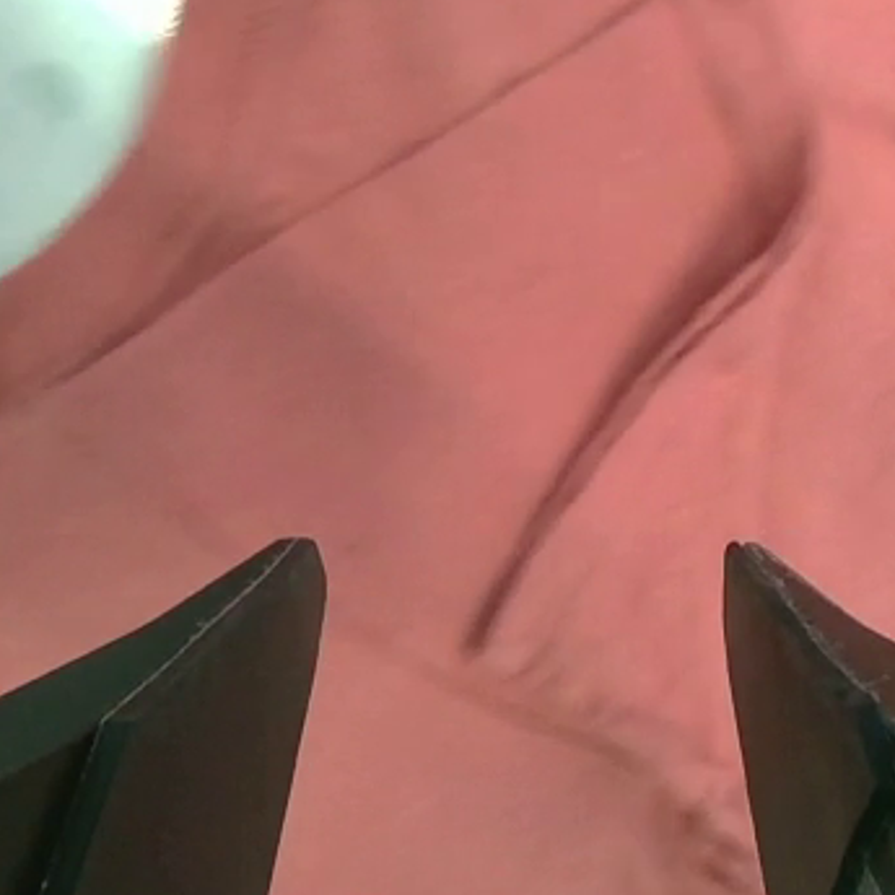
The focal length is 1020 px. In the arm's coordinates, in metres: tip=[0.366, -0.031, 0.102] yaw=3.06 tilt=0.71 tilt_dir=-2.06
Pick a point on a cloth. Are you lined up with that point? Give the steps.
Cloth: pixel (652, 167)
Where the gripper would land if lowered vertically: (402, 427)
Offset right in the image: about 0.061 m
Offset up in the image: about 0.059 m
Image right, in the arm's axes = (cos(yaw), sin(yaw)) = (cos(3.06), sin(3.06)) = (-0.997, 0.082)
Image up, in the arm's axes = (-sin(yaw), cos(yaw)) = (-0.082, -0.997)
Move = offset right * image right + offset up * image up = 0.061 * (-0.997, 0.082) + 0.059 * (-0.082, -0.997) = (-0.066, -0.054) m
Goal = tip + move = (0.366, -0.031) + (-0.066, -0.054) = (0.300, -0.085) m
Distance to move = sqrt((-0.066)^2 + (-0.054)^2) = 0.085 m
Lined up (within 0.02 m)? 0.085 >= 0.02, so no
